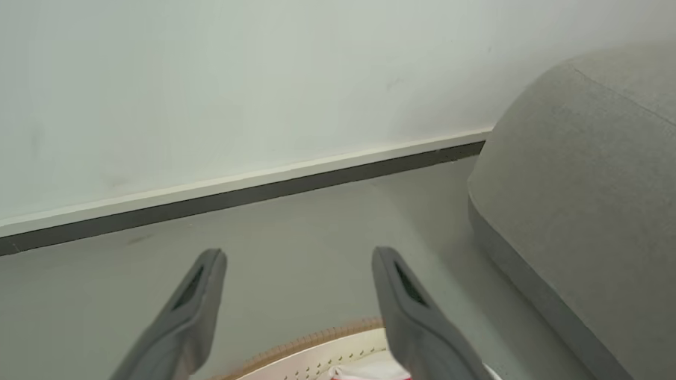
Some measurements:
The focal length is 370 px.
**Question:** is the camera less than 30 cm away from pixel 347,334
**Answer:** no

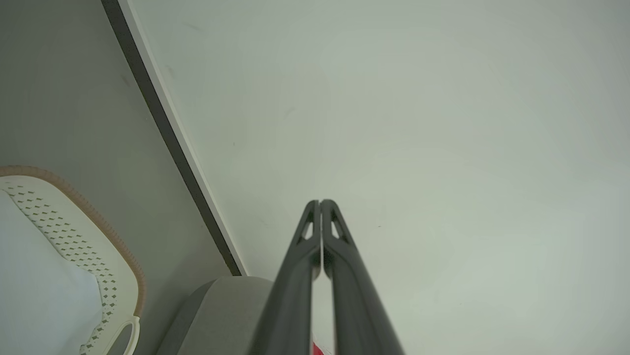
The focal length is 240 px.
**Question:** is the camera less than 30 cm away from pixel 551,141
**Answer:** no

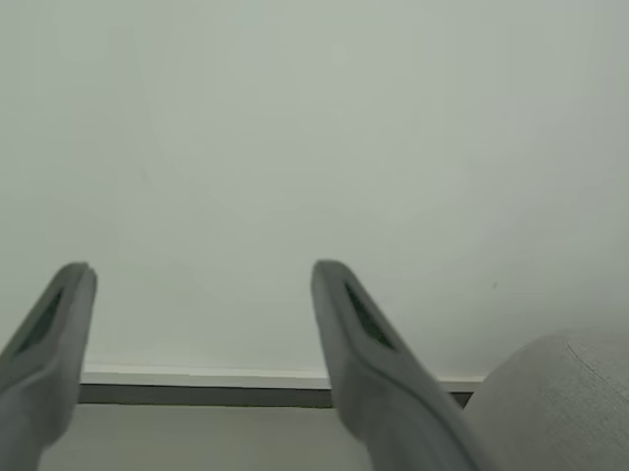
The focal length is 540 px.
**Question:** is the camera less than 30 cm away from pixel 609,2
**Answer:** no

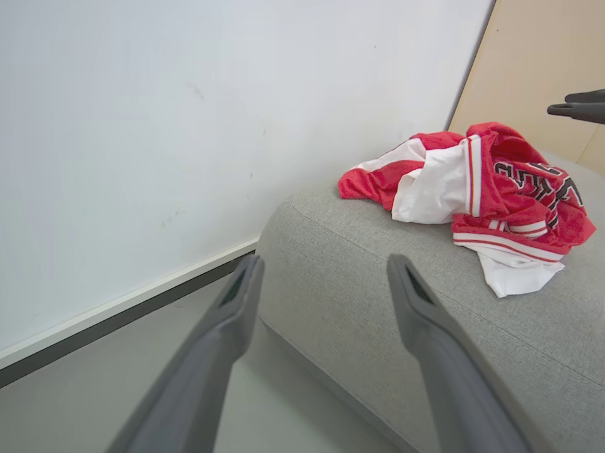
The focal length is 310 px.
**Question:** is the camera less than 70 cm away from the clothing located at 481,189
**Answer:** yes

